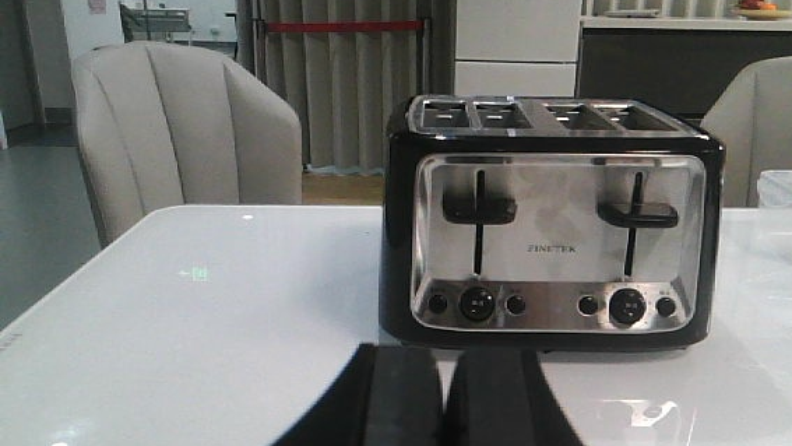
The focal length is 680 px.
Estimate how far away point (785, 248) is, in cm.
78.2
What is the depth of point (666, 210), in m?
0.501
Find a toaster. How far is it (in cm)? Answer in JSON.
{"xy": [553, 223], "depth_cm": 51.4}
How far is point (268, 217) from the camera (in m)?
0.885
